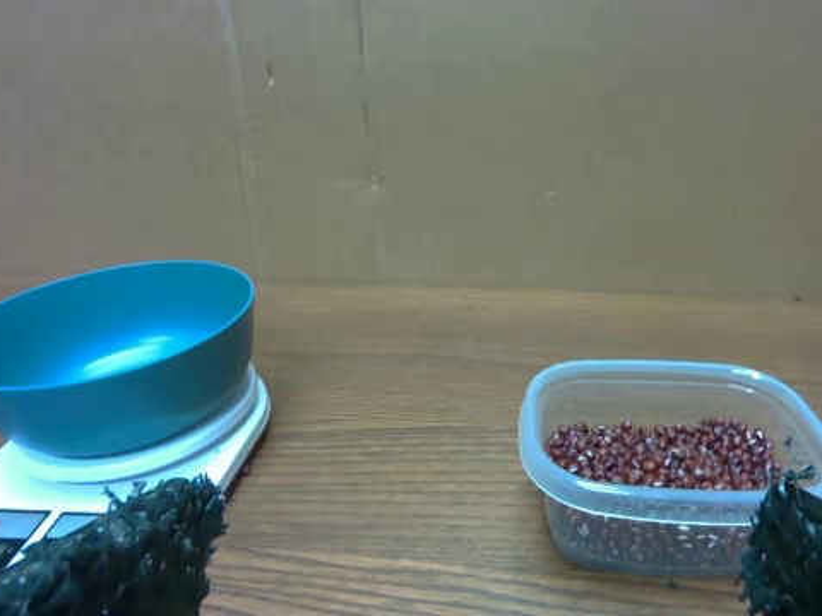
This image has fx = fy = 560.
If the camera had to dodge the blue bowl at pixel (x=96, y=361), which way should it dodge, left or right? Right
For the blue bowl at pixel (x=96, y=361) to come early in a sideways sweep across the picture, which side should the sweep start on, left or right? Left
